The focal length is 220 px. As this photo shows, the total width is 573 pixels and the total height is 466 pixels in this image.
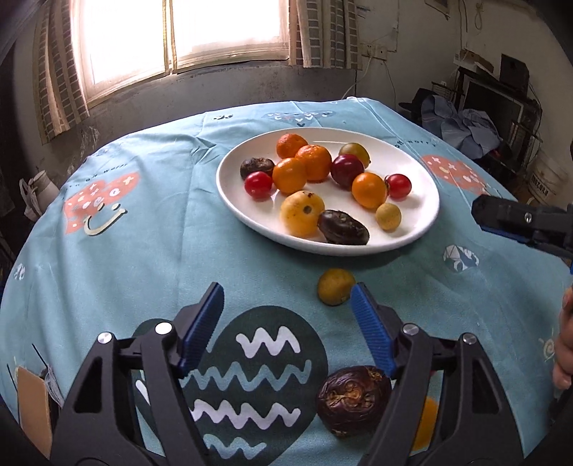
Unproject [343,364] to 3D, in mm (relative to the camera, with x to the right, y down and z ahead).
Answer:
(38, 89, 120)

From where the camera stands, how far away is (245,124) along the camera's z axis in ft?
1.287

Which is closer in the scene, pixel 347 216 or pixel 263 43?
pixel 347 216

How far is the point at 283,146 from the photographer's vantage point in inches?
10.76

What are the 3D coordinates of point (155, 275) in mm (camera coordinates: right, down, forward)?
(-116, 43, 167)

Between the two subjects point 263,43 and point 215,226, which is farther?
point 263,43

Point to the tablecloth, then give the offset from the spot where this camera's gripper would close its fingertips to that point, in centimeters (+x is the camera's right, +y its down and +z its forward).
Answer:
(143, 258), offset (-13.7, -0.5, 4.8)

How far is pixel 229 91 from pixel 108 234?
0.927m

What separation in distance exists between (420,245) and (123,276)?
0.290m

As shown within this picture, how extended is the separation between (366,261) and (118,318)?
219 millimetres

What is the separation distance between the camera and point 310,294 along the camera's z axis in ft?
0.524

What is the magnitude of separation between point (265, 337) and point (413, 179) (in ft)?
0.823

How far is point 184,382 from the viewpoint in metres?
0.108

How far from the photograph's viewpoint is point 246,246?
0.194 m

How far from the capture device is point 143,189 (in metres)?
0.253

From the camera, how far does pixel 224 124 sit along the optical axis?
1.385ft

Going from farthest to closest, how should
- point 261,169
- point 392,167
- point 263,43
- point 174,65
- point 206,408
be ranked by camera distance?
point 263,43, point 174,65, point 392,167, point 261,169, point 206,408

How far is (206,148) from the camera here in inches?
12.89
